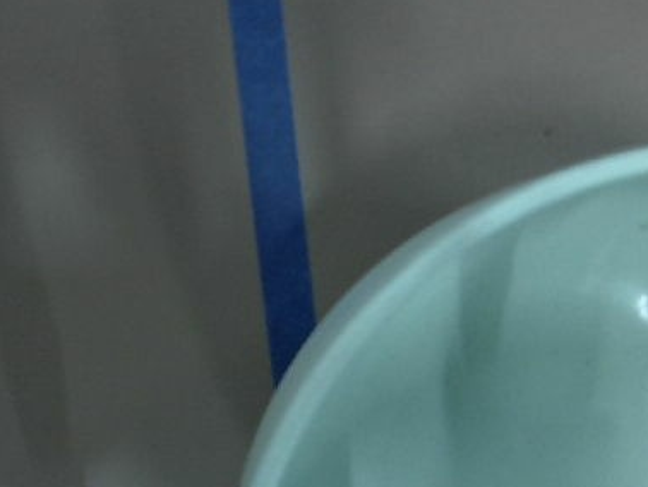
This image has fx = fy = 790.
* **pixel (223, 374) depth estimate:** 15.5 centimeters
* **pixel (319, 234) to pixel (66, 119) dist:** 5.3 centimeters
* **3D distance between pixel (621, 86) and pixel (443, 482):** 8.8 centimeters
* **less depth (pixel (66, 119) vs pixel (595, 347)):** Pixel (66, 119)
